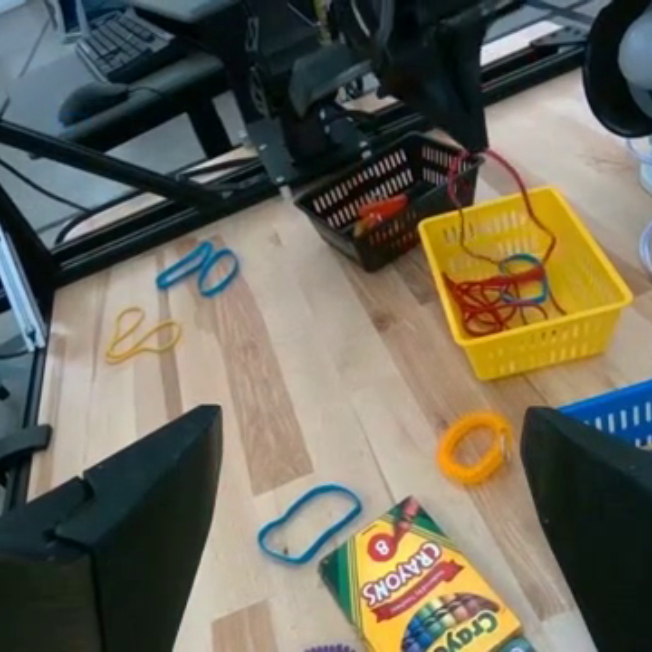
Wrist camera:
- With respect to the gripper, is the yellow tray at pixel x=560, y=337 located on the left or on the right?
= right
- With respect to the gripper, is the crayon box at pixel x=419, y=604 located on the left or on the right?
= right
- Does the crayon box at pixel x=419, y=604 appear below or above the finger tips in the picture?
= below
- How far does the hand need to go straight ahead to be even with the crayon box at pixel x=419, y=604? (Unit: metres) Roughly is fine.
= 0.15
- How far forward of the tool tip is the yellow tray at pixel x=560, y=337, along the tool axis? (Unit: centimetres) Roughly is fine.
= 27
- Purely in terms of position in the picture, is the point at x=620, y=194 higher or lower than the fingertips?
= higher
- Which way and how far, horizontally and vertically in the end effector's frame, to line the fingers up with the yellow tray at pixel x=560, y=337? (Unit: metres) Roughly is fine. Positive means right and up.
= [0.15, -0.09]
